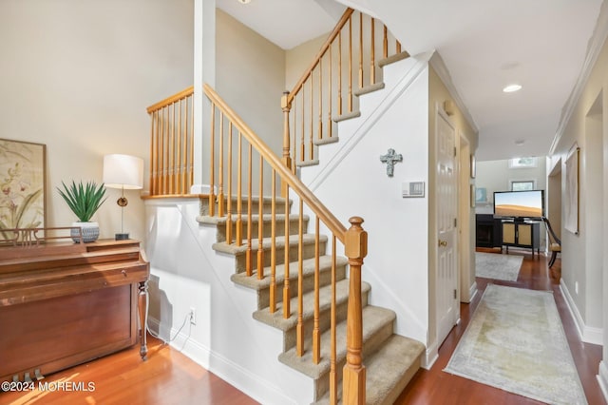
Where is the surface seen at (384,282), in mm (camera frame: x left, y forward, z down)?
(-677, 2373, 677)

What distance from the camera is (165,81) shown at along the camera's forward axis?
312 cm

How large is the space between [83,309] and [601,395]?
12.2 ft

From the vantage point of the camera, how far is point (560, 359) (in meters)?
2.29

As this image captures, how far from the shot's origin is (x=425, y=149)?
214cm

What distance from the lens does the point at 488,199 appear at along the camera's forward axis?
947 cm

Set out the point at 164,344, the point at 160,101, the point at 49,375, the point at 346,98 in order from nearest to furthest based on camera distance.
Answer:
the point at 49,375 → the point at 164,344 → the point at 160,101 → the point at 346,98

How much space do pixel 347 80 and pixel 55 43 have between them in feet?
9.96

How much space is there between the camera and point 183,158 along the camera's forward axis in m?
2.57

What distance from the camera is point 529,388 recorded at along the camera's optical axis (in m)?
1.93

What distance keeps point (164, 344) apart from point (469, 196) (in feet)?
12.6

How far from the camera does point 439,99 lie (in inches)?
94.8

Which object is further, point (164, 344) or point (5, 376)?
point (164, 344)

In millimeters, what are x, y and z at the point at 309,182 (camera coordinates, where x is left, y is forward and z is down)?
(-53, 2865, -208)

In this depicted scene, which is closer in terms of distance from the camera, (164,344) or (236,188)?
(164,344)

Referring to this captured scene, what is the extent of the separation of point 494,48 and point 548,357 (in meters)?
2.51

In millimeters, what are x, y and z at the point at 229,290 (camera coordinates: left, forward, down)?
(522, 1971, 615)

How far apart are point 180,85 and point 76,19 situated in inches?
39.4

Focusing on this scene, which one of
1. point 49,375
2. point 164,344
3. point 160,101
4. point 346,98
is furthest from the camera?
point 346,98

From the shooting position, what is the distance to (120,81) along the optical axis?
9.11 feet

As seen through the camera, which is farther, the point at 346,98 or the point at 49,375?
the point at 346,98

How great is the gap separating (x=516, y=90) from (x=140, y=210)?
4.04 metres

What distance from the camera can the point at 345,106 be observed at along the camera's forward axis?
3.80m
